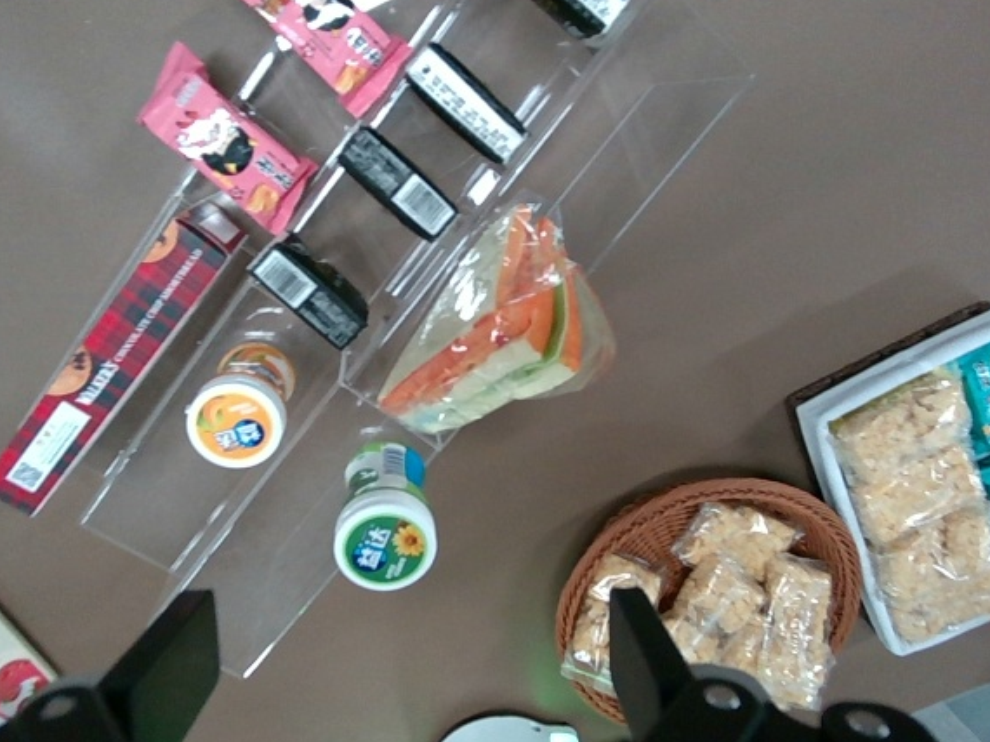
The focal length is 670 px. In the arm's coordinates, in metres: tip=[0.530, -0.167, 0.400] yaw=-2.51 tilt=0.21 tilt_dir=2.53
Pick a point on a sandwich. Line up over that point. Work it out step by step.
Sandwich: at (495, 331)
Spot straight below the gripper: (414, 312)
Error right in the image ≈ 0.037 m
Error up in the image ≈ 0.014 m, after correcting for the viewing angle (in raw pixels, the point is below the landing spot)
Image right, in the arm's axes = (cos(yaw), sin(yaw)) = (cos(-2.51), sin(-2.51)) = (-0.807, -0.590)
Image up, in the arm's axes = (-sin(yaw), cos(yaw)) = (0.590, -0.807)
Move = error right * image right + error up * image up = 0.037 * (-0.807, -0.590) + 0.014 * (0.590, -0.807) = (-0.022, -0.033) m
Goal = tip + move = (0.530, -0.167) + (-0.022, -0.033) = (0.508, -0.200) m
Length of the move = sqrt((-0.022)^2 + (-0.033)^2) = 0.040 m
Lined up before the move (within 0.02 m)? 0.040 >= 0.02, so no
